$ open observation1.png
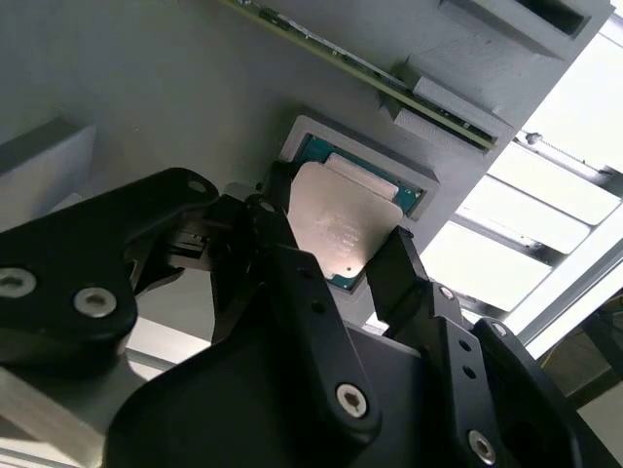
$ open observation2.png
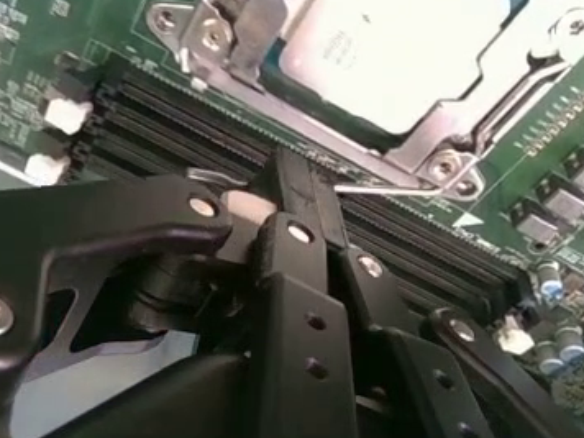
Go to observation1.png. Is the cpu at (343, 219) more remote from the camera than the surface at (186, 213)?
Yes.

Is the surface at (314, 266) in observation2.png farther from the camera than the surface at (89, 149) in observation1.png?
No.

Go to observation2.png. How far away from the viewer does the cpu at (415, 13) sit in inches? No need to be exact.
Approximately 6 inches.

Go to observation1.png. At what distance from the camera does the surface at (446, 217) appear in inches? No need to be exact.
Approximately 6 inches.

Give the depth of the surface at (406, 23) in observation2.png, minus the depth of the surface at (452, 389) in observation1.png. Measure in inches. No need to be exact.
3 inches.

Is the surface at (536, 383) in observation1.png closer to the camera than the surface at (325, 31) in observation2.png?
Yes.

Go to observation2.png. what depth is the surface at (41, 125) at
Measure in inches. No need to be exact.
Approximately 7 inches.

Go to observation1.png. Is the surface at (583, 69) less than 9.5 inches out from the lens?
Yes.

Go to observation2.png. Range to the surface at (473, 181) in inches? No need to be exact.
Approximately 7 inches.

